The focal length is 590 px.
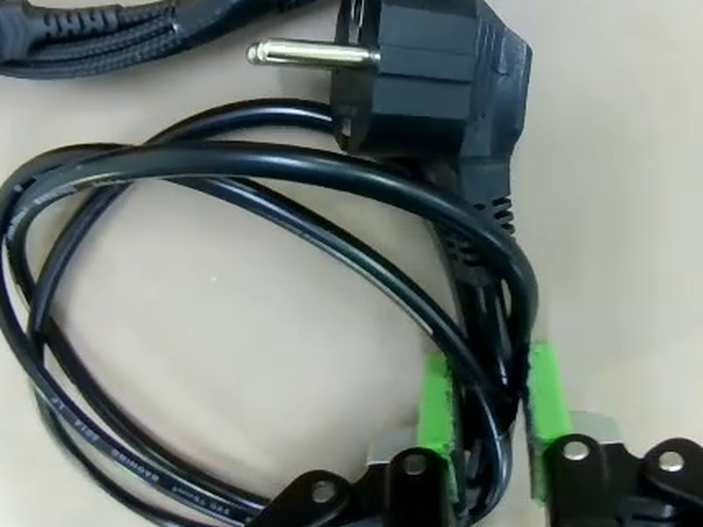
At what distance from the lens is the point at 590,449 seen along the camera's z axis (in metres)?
0.101

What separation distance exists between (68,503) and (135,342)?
0.101 meters

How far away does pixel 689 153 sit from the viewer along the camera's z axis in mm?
128

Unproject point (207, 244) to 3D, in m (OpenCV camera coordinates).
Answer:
(-0.038, -0.005, 0.155)

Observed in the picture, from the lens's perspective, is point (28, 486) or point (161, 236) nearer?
point (161, 236)

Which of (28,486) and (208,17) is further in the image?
(28,486)

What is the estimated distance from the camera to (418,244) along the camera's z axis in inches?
5.80

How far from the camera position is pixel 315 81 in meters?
0.134

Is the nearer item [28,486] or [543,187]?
[543,187]

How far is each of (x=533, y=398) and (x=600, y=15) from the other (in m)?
0.088

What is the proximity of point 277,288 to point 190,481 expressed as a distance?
3.09 inches

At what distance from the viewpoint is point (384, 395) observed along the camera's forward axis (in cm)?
16.8

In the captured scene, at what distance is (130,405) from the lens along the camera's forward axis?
18.4 centimetres

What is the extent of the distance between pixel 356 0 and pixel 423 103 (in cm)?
2.7

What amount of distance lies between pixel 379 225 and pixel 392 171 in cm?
3.4

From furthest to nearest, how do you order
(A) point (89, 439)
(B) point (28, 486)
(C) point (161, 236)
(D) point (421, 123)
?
1. (B) point (28, 486)
2. (A) point (89, 439)
3. (C) point (161, 236)
4. (D) point (421, 123)

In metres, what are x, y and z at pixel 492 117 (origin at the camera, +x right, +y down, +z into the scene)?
(0.027, -0.029, 0.111)

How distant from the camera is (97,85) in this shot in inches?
5.55

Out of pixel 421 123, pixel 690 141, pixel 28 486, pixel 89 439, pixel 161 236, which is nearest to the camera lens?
pixel 421 123

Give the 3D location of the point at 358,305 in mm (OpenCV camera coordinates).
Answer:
(2, 11, 157)

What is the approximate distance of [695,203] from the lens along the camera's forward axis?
5.22 inches

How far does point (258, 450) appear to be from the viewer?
0.604 feet
